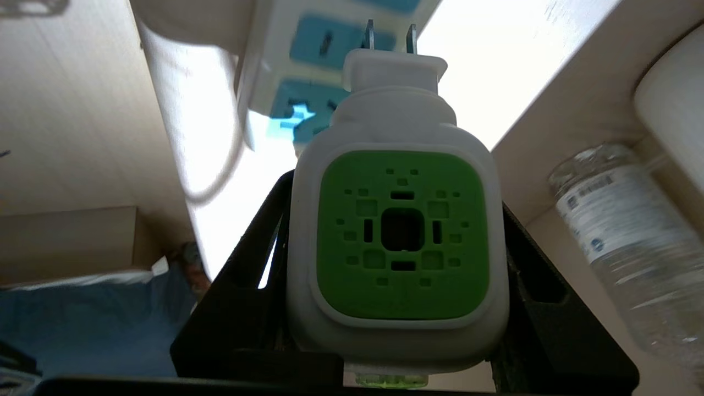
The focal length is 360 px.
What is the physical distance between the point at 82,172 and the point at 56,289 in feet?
1.26

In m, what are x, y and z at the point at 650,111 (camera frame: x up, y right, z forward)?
(0.055, 0.184, 0.217)

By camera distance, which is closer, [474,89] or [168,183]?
[474,89]

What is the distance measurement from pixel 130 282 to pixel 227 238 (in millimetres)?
1136

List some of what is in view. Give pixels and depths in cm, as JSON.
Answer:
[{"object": "power strip", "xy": [308, 50], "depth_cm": 14.5}]

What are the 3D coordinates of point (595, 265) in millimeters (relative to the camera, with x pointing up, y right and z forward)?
(-51, 186, 271)

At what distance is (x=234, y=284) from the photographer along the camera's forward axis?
0.08 meters

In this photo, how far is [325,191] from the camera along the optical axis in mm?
80

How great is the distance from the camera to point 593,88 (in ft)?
0.71

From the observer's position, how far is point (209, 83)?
0.512ft

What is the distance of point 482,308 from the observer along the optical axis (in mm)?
73

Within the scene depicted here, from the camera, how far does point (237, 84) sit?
0.16 metres

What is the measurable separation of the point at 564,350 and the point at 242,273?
6.7 cm

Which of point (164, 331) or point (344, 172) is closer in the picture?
point (344, 172)

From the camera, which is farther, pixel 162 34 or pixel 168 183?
pixel 168 183

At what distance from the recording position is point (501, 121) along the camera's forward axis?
225 millimetres

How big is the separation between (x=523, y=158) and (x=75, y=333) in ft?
4.39

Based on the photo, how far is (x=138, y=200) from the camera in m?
1.37
